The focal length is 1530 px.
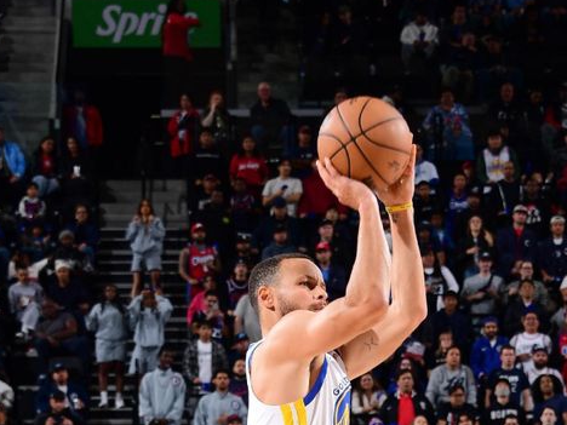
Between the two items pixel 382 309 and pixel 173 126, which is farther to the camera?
pixel 173 126

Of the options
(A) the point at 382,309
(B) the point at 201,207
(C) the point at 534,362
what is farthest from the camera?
(B) the point at 201,207

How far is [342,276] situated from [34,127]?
796 cm

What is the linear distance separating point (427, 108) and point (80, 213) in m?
6.40

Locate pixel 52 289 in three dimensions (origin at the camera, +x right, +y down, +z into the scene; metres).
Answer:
(-3.03, 1.02, 20.15)

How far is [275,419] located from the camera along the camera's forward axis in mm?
5985

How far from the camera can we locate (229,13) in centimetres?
2601

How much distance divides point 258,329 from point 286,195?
10.4ft

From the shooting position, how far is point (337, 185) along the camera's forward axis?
235 inches

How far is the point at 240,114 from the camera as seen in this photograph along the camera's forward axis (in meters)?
24.4

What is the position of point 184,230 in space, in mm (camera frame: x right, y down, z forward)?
(-1458, 270, 22599)

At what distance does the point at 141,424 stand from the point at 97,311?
1.67 metres

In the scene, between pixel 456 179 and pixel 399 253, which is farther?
pixel 456 179

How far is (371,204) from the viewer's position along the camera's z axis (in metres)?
5.83

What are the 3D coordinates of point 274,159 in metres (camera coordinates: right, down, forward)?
(-0.14, -0.80, 23.05)

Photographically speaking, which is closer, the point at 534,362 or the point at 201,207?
the point at 534,362

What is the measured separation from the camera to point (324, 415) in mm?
6038

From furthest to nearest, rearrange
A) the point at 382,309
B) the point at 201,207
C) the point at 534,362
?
the point at 201,207 → the point at 534,362 → the point at 382,309

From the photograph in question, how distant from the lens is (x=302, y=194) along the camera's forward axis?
2122 cm

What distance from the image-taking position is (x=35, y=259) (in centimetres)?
2093

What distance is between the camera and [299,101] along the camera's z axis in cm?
2506

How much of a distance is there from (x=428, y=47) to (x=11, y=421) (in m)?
9.85

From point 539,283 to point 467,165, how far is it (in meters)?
2.83
